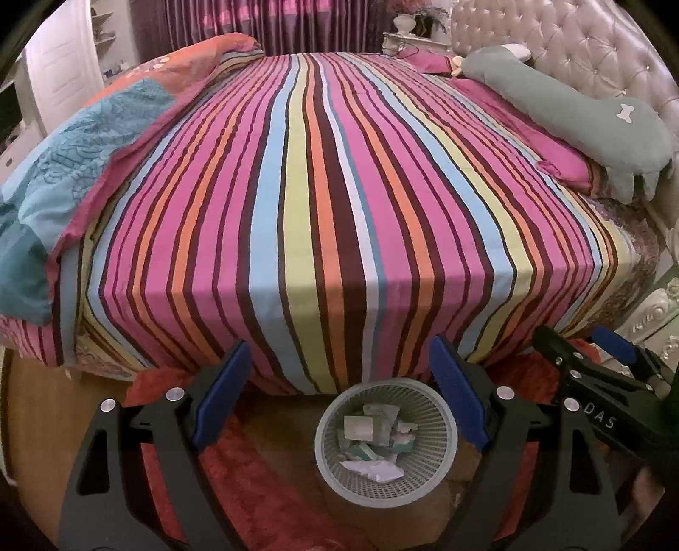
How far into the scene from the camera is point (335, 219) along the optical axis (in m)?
0.290

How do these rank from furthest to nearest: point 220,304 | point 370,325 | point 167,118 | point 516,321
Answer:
point 167,118 → point 516,321 → point 370,325 → point 220,304

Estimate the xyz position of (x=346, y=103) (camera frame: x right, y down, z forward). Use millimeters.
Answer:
(16, -395, 505)

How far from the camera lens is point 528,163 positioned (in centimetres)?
40.7

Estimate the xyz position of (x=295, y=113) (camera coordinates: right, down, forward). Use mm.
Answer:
(-92, -343, 469)

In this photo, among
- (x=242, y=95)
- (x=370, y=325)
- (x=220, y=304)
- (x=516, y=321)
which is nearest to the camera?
(x=220, y=304)

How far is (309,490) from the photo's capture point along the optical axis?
1.557 feet

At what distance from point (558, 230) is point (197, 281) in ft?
1.664

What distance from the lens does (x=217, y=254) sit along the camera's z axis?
26.8 centimetres

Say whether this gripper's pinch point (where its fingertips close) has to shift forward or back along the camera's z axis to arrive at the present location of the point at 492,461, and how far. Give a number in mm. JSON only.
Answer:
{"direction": "back", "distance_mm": 86}

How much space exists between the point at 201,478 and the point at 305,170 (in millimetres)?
360

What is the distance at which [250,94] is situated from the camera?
56.8cm

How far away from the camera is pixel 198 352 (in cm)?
30.9

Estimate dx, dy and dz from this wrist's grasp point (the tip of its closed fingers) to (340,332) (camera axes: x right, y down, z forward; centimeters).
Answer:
(0.2, 3.0, 16.5)

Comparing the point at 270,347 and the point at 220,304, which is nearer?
the point at 220,304

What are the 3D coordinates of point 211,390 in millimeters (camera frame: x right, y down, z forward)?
(-44, 39, 76)

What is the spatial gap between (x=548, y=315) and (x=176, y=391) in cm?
49.0

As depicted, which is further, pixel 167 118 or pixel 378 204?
pixel 167 118

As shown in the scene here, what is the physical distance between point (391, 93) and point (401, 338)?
629 mm

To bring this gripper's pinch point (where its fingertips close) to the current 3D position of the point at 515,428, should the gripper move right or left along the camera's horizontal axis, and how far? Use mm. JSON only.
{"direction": "right", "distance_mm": 52}

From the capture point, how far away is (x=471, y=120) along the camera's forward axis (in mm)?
515

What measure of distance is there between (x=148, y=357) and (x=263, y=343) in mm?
218

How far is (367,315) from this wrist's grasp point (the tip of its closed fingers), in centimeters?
14.9

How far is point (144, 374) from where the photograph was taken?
23.3 cm

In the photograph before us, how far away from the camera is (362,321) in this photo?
0.284 m

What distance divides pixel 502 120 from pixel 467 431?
0.819 meters

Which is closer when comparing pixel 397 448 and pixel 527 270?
pixel 527 270
